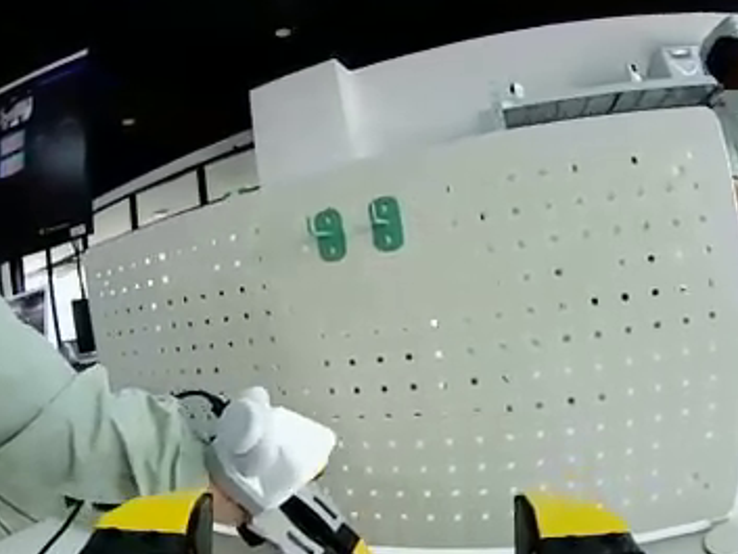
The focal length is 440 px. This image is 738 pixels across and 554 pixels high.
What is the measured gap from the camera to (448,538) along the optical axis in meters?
0.357

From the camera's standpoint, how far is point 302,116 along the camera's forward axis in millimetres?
2929

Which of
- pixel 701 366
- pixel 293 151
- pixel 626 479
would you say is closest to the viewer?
pixel 701 366

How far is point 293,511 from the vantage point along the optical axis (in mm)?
314

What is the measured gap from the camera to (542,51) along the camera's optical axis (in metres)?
2.528

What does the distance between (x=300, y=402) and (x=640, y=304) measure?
1.013ft

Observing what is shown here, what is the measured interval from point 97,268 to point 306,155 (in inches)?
100.72

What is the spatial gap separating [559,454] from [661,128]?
10.93 inches

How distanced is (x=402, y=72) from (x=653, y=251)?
2.977 meters

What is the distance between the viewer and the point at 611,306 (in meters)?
0.305

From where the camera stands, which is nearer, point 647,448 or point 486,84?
point 647,448

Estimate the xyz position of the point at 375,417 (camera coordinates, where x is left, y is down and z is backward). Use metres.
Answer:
(-0.006, 0.122, -0.374)

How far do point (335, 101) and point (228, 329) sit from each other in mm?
2717

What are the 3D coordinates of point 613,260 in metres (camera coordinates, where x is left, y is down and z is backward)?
(-0.187, -0.014, -0.303)

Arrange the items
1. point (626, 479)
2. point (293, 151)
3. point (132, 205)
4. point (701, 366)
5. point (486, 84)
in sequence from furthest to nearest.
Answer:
1. point (132, 205)
2. point (293, 151)
3. point (486, 84)
4. point (626, 479)
5. point (701, 366)

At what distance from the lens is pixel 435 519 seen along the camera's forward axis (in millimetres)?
360

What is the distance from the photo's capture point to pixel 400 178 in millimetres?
355

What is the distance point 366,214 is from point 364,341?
107mm

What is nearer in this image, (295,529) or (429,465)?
(295,529)

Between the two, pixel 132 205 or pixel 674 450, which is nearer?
pixel 674 450

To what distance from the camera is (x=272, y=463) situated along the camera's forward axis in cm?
26.2

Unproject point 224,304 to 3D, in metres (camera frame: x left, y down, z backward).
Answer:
(0.142, 0.026, -0.421)

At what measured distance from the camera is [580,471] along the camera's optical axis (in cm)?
31.6
